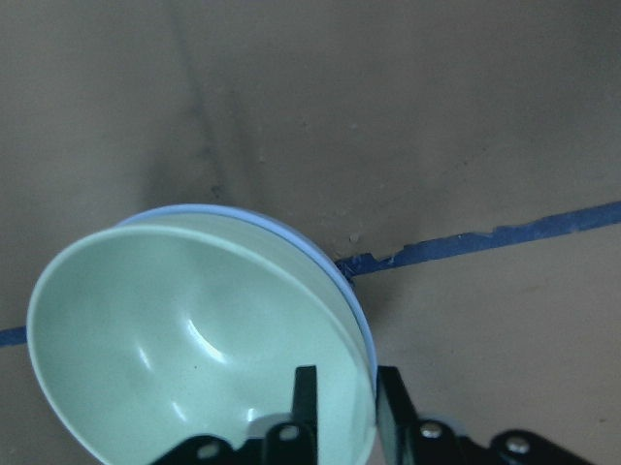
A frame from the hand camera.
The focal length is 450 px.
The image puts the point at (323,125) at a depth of 20.6 cm.
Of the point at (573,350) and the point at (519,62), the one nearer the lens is the point at (519,62).
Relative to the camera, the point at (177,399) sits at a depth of 20.1 cm.
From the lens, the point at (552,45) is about 18.8 cm away.
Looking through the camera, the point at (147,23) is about 20.3 cm away.
